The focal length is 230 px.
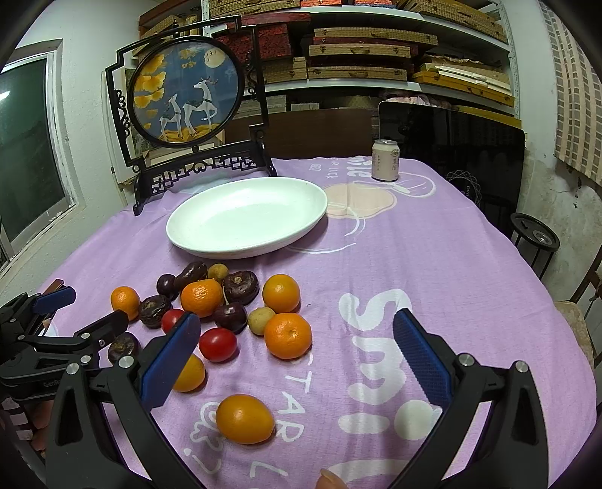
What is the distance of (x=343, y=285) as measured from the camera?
23.8 cm

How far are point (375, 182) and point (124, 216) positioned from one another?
0.637 m

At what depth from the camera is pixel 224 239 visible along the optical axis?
1.062 feet

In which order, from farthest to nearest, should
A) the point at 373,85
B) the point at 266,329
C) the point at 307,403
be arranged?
the point at 373,85 > the point at 266,329 > the point at 307,403

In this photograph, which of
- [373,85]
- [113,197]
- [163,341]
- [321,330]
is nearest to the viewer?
[163,341]

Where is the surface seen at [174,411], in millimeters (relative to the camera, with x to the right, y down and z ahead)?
(-98, 131, 129)

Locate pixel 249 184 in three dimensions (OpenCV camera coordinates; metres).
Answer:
(-0.098, -0.123, 0.451)

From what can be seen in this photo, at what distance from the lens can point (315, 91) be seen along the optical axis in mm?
1065

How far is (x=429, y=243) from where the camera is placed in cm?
27.2

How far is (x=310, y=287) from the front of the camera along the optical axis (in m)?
0.241

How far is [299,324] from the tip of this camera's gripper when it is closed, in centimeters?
4.9

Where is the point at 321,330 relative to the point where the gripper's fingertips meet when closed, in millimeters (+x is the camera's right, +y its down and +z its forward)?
(20, 38, 66)

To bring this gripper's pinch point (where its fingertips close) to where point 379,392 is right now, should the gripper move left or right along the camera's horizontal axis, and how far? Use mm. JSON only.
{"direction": "right", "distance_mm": 58}

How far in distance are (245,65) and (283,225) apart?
1.455ft

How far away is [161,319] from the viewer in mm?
198

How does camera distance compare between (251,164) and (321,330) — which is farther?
(251,164)

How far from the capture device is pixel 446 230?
0.291 meters

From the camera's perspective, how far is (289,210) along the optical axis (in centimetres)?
38.0

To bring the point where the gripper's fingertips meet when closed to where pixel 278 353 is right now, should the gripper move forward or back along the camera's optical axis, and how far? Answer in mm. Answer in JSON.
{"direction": "forward", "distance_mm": 35}

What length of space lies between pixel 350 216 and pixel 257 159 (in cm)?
36.5

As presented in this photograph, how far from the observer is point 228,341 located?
0.555 ft

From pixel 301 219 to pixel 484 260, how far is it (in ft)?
0.892

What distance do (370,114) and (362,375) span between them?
1.206m

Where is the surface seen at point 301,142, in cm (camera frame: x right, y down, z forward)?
(2.0, -55.7, 116.5)

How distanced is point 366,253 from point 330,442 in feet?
0.699

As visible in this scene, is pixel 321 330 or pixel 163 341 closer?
pixel 163 341

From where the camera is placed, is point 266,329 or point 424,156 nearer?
point 266,329
